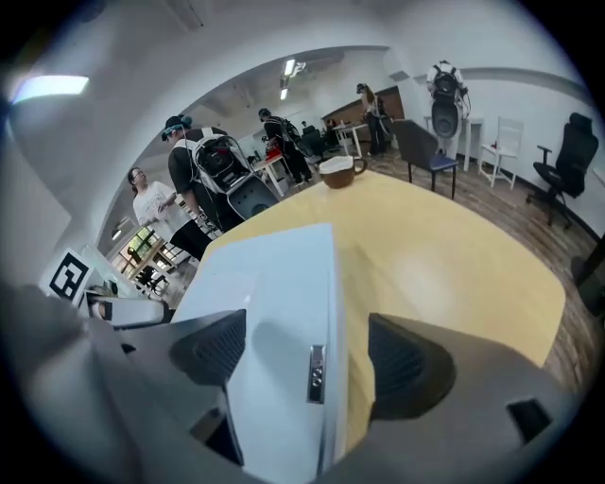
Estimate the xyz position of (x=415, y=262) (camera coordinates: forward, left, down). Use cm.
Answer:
(17.2, -15.7, 2.8)

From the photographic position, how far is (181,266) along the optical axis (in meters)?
2.695

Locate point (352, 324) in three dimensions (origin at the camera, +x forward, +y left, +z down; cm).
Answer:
(15.6, -5.8, 10.1)

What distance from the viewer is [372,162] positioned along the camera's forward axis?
261.3cm

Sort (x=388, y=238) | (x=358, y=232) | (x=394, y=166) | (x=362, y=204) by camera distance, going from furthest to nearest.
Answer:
(x=394, y=166)
(x=362, y=204)
(x=358, y=232)
(x=388, y=238)

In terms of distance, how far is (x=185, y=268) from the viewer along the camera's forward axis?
98.75 inches

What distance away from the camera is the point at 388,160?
2422 mm

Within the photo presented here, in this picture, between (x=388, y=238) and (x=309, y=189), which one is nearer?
(x=388, y=238)

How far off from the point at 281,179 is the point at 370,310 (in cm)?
340.4

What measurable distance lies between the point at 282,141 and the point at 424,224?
283.6cm

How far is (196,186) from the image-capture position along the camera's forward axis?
0.877 metres

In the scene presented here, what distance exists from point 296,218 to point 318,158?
431.7cm

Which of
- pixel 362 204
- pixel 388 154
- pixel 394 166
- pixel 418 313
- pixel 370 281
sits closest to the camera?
pixel 418 313

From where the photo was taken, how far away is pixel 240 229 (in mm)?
455

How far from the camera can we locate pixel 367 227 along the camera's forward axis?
254mm

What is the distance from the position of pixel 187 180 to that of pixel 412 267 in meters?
1.299

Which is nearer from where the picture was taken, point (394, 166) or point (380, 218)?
point (380, 218)

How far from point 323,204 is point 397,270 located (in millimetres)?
249

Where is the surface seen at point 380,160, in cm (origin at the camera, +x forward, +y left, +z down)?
(256.7, -160.1, -175.0)

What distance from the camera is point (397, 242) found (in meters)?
0.206

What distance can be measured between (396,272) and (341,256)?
0.089 m

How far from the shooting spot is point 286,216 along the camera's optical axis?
39.6 cm

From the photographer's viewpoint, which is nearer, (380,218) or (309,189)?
(380,218)
